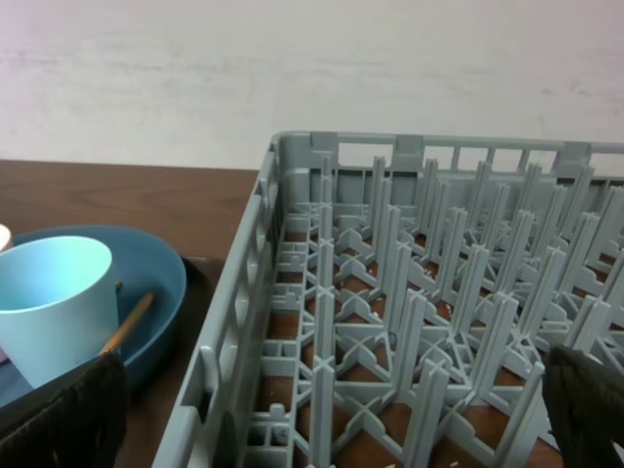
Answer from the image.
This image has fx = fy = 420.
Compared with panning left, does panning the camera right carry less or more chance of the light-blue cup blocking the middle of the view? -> Less
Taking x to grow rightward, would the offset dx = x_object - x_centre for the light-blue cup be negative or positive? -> Negative
